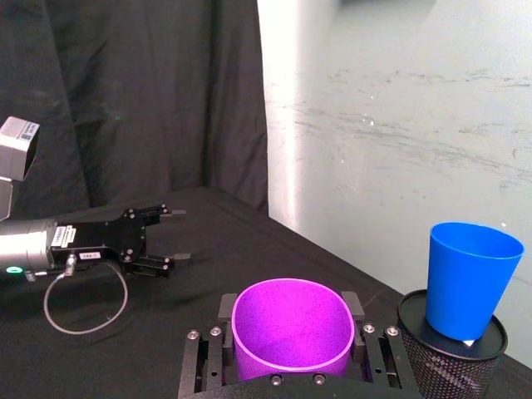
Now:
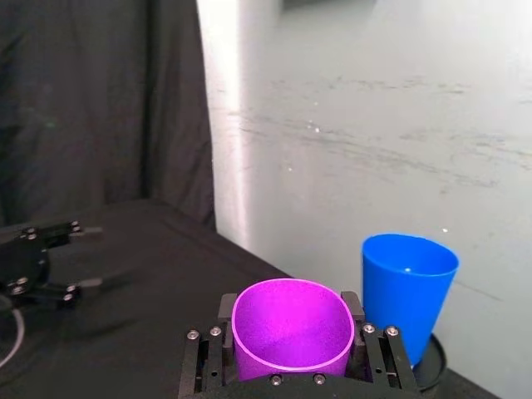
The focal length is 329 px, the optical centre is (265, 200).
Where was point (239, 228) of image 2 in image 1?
[289, 216]
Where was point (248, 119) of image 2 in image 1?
[301, 112]
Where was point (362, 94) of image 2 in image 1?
[420, 88]
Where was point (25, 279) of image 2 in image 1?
[131, 250]
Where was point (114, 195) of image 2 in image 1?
[178, 183]
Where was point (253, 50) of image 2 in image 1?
[309, 45]
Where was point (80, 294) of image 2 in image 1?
[173, 266]
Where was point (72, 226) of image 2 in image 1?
[162, 208]
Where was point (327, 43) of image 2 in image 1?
[385, 38]
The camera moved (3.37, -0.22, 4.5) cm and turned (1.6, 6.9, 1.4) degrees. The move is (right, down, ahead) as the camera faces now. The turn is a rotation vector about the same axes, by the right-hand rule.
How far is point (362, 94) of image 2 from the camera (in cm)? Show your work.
Match in image 1: (420, 88)
Lens distortion: small
With the camera's turn undone = (420, 88) rotated by (-1.6, -6.9, -1.4) degrees = (370, 100)
Disparity in x = 370 − 362 = 8 px, too small to triangulate
Depth ≈ 65.4 cm
